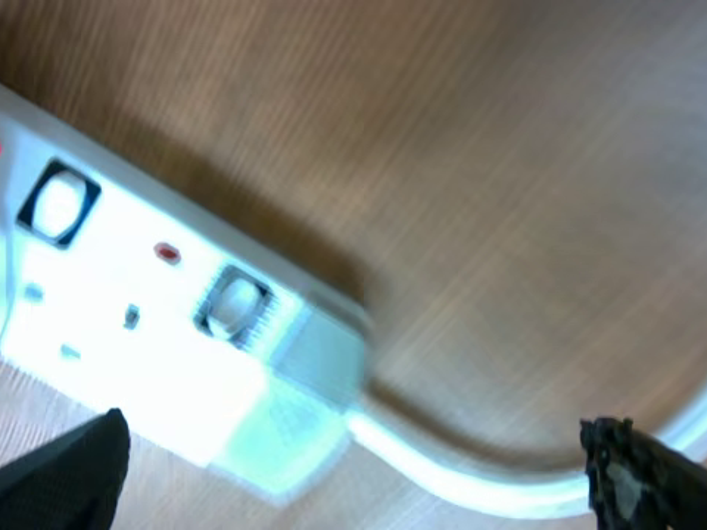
- the spot at pixel (224, 311) depth value: 0.138 m.
- point-to-point distance the spot at pixel (224, 311)–the spot at pixel (114, 460): 0.054 m.
- nearest pick (the spot at pixel (87, 156), the spot at pixel (570, 380)): The spot at pixel (87, 156).
- 3D dist the spot at pixel (570, 380) to the spot at pixel (114, 186): 0.157 m.
- the spot at pixel (662, 259) depth: 0.146 m.
- the spot at pixel (114, 186) distance from viewpoint: 0.132 m.
- lens-to-spot at pixel (581, 396) distance: 0.165 m.
